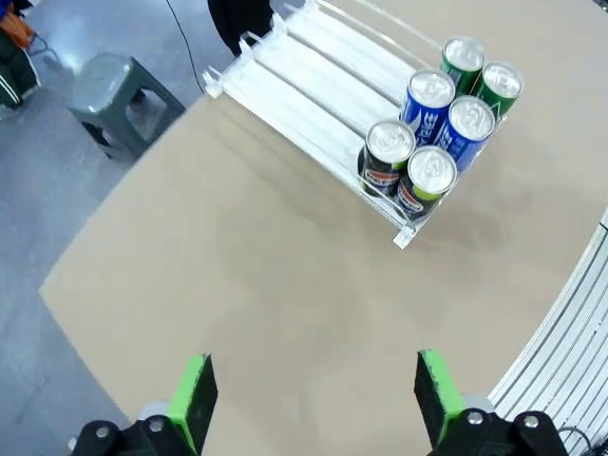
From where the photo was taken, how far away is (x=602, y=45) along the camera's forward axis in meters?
0.530

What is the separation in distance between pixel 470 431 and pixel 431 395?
0.029 meters

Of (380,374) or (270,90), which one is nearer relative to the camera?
(380,374)

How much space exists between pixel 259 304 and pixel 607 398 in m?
0.677

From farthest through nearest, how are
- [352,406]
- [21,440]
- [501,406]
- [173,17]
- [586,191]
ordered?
1. [173,17]
2. [21,440]
3. [501,406]
4. [586,191]
5. [352,406]

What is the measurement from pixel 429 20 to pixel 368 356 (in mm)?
546

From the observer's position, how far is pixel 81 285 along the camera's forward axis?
1.674 ft

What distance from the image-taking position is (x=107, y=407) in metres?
1.301

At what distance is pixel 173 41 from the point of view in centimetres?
174.1

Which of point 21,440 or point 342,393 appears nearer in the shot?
point 342,393

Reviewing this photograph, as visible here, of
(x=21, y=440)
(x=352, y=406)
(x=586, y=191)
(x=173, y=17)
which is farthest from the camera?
(x=173, y=17)

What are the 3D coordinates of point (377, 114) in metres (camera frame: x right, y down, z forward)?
(0.104, -0.163, 0.522)

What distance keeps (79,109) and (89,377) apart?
1075 mm

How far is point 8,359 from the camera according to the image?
1.377m

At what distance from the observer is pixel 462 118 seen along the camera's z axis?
363 millimetres

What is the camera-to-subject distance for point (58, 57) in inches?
71.55

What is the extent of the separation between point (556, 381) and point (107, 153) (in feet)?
5.876

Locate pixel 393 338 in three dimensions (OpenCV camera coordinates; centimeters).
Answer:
(11.2, 13.9, 45.6)

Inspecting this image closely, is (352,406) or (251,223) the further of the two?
(251,223)

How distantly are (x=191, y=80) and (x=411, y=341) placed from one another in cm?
162.2

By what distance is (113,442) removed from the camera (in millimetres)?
84

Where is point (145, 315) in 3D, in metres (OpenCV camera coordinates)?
(-0.223, 0.120, 0.490)

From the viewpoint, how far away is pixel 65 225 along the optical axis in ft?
5.012
